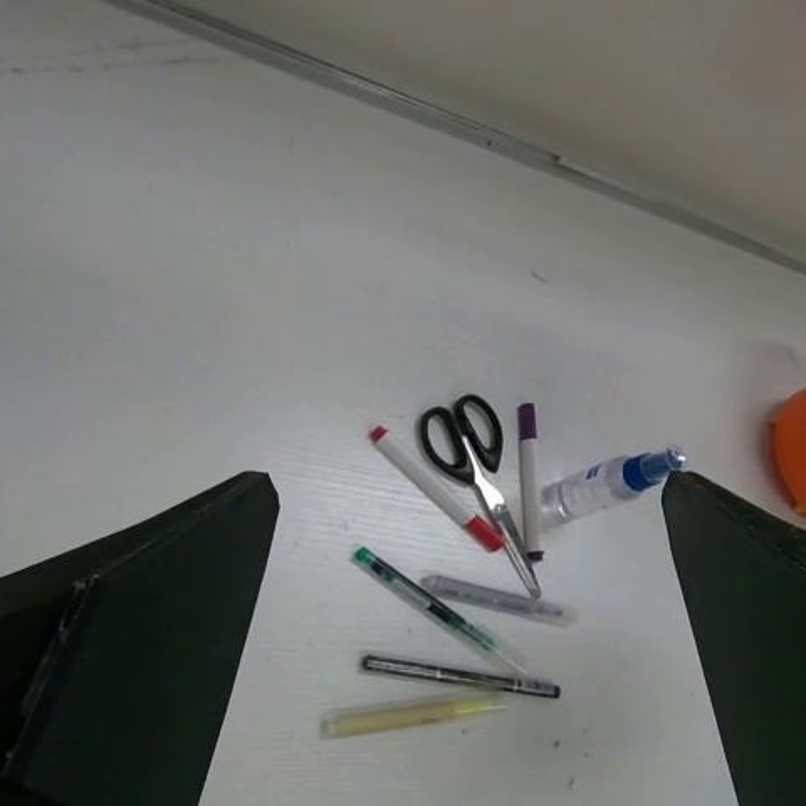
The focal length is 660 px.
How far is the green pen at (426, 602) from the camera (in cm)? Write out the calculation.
Actual size ~ 14.1 cm
Opposite edges: (354, 553), (521, 666)
Size in the image = sqrt((521 - 354)**2 + (666 - 553)**2) = 202 px
Depth = focal length * actual size / size in the image = 660 * 14.1 / 202 = 46.1 cm
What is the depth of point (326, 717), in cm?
38.9
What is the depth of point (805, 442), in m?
0.59
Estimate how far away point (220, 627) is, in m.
0.12
